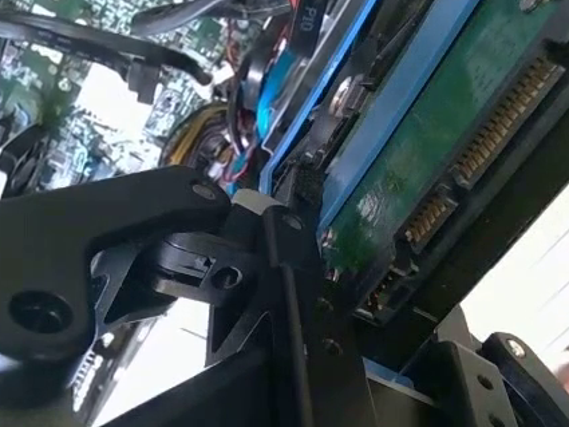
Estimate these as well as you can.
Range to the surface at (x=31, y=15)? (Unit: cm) roughly 22.2 cm
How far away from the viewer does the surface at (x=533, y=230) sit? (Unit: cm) roughly 42.1 cm
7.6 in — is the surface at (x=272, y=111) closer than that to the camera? no
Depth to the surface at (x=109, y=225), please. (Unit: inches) roughly 3.4 in
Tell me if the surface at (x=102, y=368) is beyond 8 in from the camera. yes
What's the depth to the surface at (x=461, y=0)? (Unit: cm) roughly 10.9 cm
